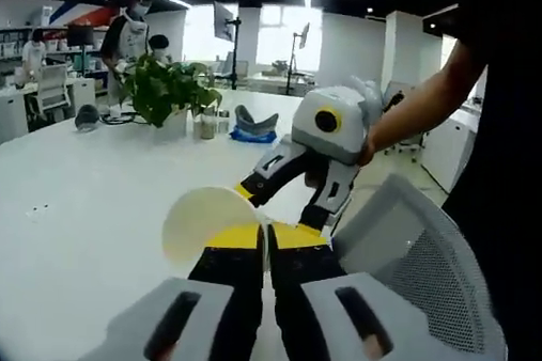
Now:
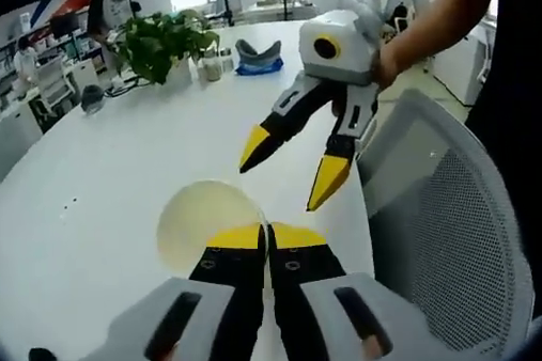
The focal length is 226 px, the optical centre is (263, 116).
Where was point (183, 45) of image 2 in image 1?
[187, 96]
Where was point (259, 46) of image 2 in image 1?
[256, 115]
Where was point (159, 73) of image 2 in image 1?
[157, 116]
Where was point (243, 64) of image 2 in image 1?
[238, 129]
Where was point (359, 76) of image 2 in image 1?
[346, 154]
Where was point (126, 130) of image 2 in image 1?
[113, 160]
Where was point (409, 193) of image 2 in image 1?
[382, 271]
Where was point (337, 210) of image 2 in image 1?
hidden
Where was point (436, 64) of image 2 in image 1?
[425, 154]
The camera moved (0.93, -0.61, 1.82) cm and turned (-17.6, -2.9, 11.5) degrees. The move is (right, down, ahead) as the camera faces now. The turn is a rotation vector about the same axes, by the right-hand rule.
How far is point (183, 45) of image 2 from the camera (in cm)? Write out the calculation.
In image 1: (187, 96)
Lens distortion: too large to triangulate
Estimated depth: about 72.4 cm
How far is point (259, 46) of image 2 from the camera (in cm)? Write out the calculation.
In image 1: (256, 115)
Lens distortion: small
Without the rotation = (256, 115) rotated by (17.6, 2.9, -11.5) degrees = (260, 44)
Shift in y = 44 - 46 = -2 px, too small to triangulate
Estimated depth: about 117.2 cm
